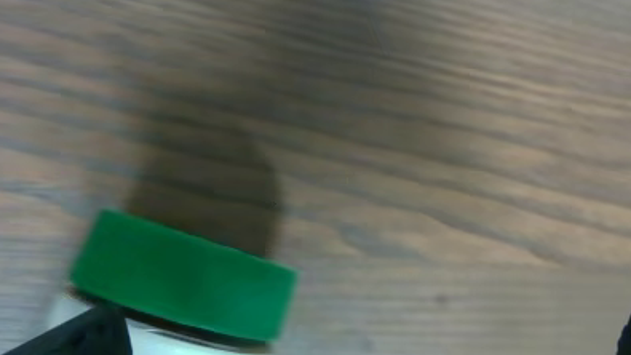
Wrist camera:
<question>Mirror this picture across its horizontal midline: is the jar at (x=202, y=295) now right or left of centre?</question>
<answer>left</answer>
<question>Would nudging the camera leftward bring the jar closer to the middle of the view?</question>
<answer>yes</answer>
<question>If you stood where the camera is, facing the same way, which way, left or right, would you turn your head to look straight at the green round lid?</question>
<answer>left</answer>
